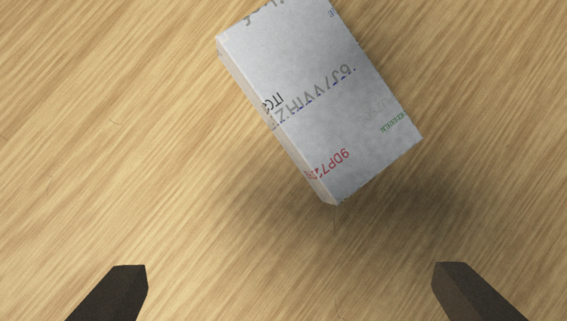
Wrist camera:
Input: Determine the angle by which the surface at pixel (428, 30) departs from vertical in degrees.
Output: 90
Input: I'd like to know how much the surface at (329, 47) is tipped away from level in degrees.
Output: 0
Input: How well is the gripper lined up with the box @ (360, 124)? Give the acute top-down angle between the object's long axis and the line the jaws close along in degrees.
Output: 54
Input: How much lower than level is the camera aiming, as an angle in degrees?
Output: 81
